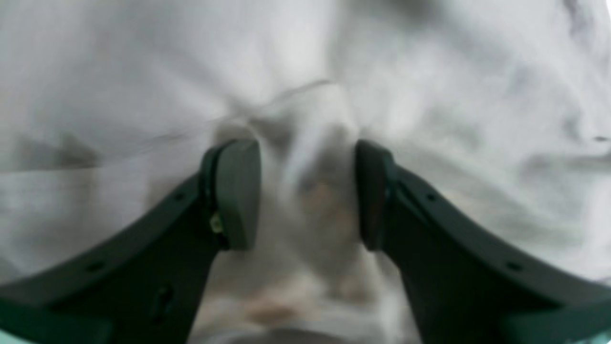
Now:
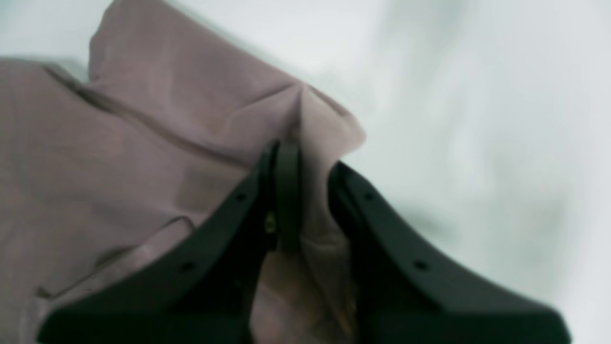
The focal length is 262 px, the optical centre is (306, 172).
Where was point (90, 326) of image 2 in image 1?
on the gripper
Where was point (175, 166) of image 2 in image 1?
out of view
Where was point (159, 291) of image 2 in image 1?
on the gripper
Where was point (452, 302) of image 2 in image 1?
on the gripper
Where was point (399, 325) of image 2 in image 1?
on the gripper
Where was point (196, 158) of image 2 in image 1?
out of view
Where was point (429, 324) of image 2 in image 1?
on the gripper
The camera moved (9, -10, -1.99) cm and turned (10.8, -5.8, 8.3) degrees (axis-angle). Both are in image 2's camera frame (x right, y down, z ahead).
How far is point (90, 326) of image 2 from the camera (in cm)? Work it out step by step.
In image 1: it moves with the camera, so can't triangulate
Depth ≈ 3.9 cm
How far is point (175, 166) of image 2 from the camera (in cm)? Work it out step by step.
In image 1: out of view, so can't triangulate
Depth ≈ 14.2 cm
